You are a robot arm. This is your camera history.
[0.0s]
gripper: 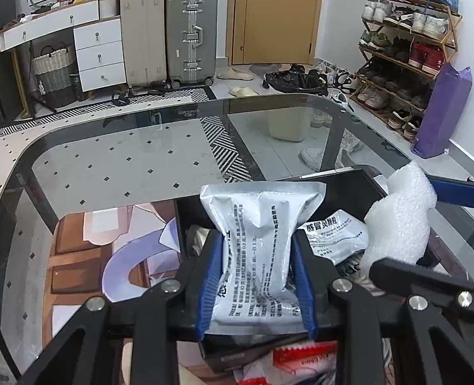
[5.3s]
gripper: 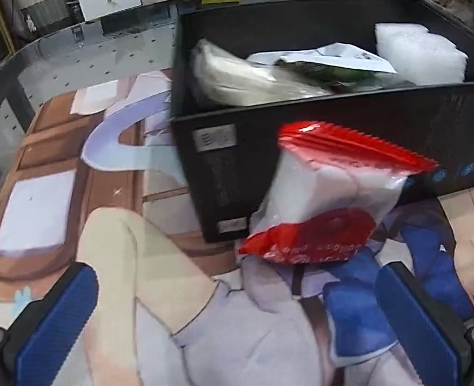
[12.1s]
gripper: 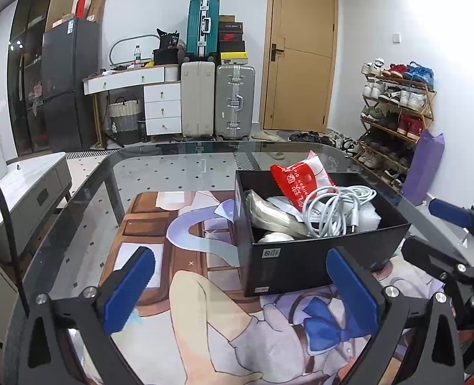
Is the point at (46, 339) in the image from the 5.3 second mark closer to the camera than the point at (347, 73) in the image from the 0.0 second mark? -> yes
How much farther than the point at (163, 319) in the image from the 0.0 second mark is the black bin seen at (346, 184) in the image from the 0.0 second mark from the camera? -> 16.1 centimetres
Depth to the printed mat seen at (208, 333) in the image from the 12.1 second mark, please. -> 14.0 centimetres
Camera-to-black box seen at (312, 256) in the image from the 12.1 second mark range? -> 15.0 centimetres
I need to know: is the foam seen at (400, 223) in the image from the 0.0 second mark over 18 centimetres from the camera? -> no
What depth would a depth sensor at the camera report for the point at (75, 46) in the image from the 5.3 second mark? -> 46.5 centimetres
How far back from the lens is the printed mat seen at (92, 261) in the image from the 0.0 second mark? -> 22.1 centimetres
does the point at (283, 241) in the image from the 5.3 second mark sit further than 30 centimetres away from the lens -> no
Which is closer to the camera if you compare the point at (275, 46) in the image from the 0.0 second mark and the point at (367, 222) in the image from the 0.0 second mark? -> the point at (367, 222) in the image from the 0.0 second mark
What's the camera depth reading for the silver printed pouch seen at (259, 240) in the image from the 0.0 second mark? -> 11.1 centimetres
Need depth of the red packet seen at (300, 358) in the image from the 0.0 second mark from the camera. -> 11.3 centimetres
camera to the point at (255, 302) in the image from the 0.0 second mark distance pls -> 10.4 centimetres
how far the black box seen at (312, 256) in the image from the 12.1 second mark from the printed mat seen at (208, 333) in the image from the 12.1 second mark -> 10.7 centimetres
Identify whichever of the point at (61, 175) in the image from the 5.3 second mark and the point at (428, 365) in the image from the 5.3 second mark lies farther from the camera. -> the point at (61, 175) in the image from the 5.3 second mark
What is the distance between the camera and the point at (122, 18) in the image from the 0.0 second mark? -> 123.3 centimetres
